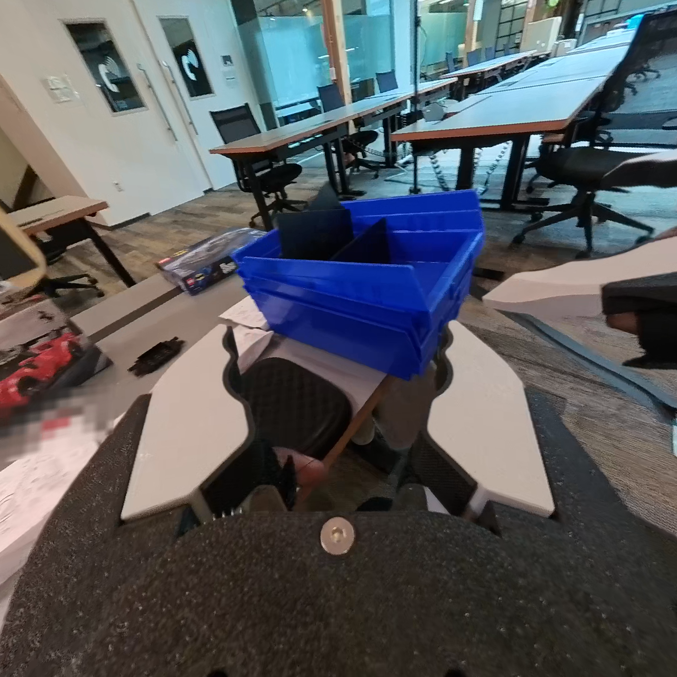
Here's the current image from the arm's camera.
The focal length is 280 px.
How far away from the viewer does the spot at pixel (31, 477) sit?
336 mm from the camera.
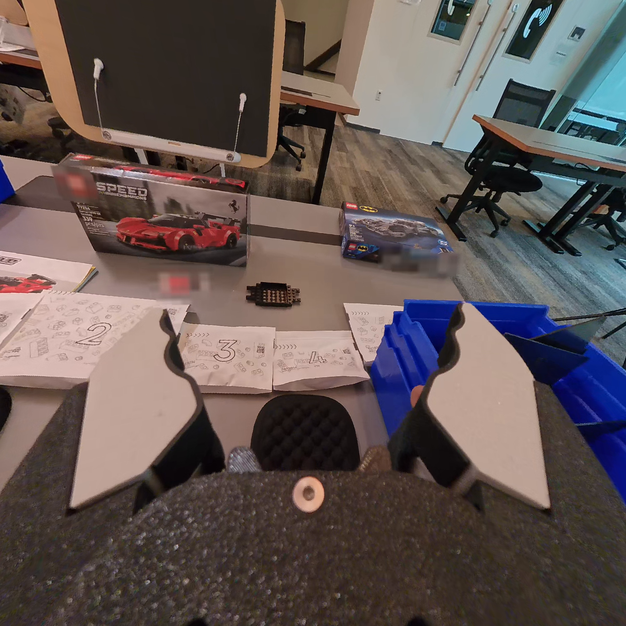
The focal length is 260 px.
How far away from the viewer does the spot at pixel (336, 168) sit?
2908 mm from the camera.
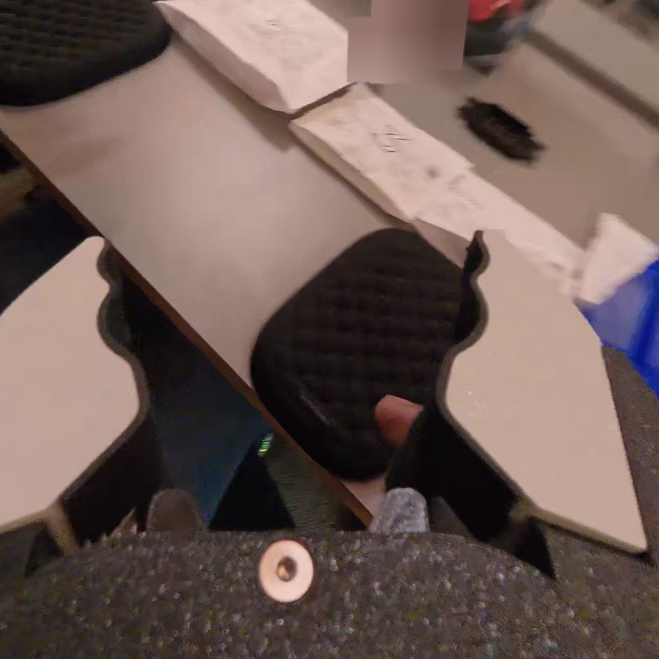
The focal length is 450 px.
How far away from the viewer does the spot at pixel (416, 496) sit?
66 mm from the camera.
